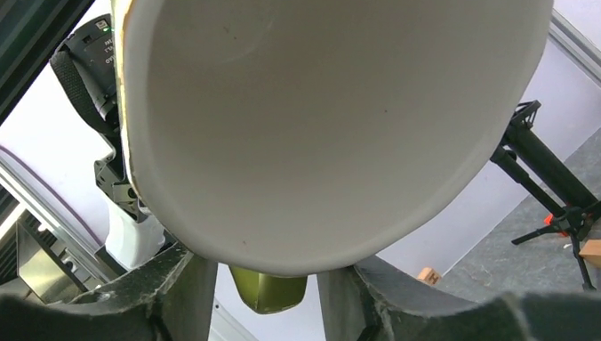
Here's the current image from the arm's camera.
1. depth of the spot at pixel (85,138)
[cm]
79.9cm or so.
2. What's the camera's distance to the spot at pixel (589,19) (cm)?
Roughly 72.6cm from the viewpoint.
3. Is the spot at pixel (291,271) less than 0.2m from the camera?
Yes.
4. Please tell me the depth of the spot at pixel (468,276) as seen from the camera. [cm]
That's 68.9cm.
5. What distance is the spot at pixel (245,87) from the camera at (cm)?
11.7cm or so.
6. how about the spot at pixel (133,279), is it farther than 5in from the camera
No.
